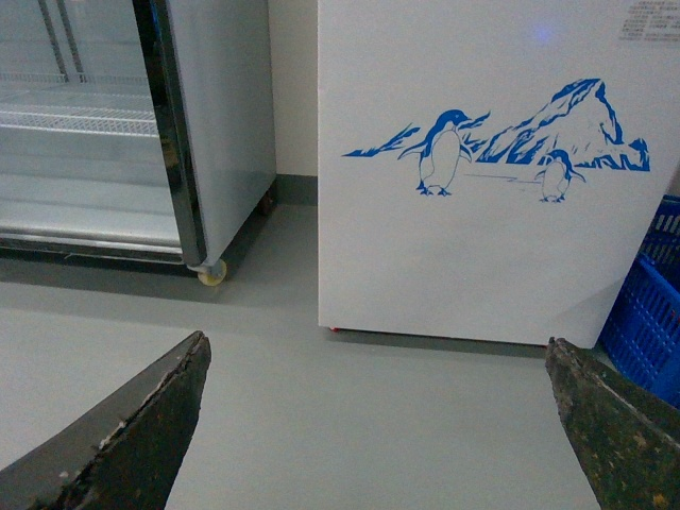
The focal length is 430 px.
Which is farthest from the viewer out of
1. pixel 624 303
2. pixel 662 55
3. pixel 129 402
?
pixel 624 303

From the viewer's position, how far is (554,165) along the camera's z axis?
0.574m

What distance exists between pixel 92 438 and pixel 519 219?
64.0cm

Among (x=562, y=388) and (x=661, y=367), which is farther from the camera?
(x=661, y=367)

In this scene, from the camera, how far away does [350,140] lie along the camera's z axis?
593mm

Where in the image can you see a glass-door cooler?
(95, 128)

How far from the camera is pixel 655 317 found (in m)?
0.655

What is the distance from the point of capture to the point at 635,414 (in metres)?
0.073

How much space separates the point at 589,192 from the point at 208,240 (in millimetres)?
629

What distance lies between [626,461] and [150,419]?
8.5 cm

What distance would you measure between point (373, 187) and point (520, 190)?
20.8 cm

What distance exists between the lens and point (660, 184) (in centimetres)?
57.1

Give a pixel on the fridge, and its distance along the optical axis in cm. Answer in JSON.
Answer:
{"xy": [478, 169], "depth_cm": 59.2}

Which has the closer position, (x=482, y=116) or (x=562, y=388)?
(x=562, y=388)

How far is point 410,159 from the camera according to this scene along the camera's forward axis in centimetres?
59.7

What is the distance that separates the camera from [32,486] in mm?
57

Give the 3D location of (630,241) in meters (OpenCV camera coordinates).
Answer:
(0.431, -0.029, 0.623)

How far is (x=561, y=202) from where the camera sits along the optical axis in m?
0.600

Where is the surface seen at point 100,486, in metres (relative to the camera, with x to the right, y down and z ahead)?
(-0.036, 0.033, 0.062)
